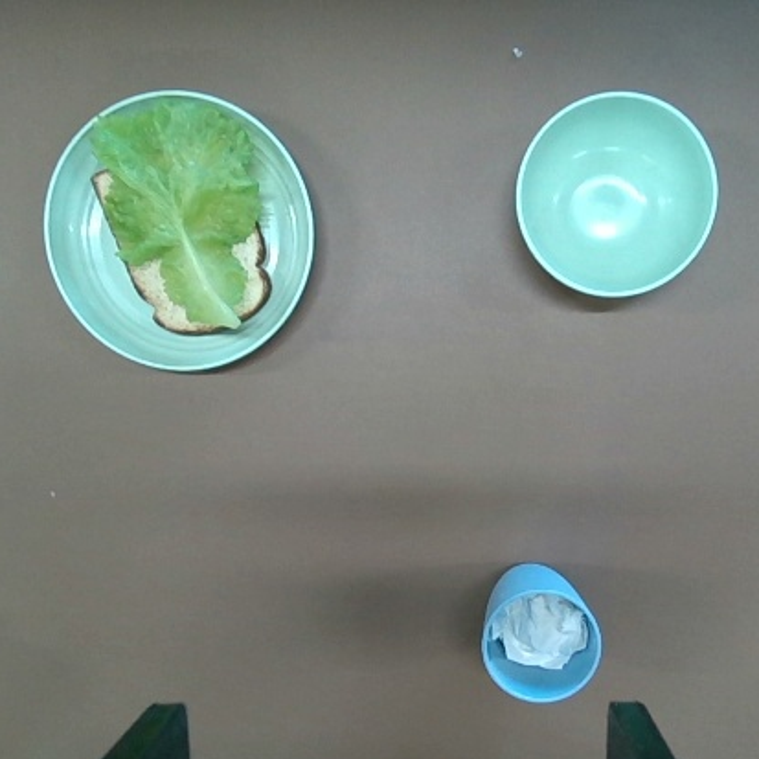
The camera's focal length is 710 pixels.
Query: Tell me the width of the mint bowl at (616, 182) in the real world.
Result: Around 5.3 inches.
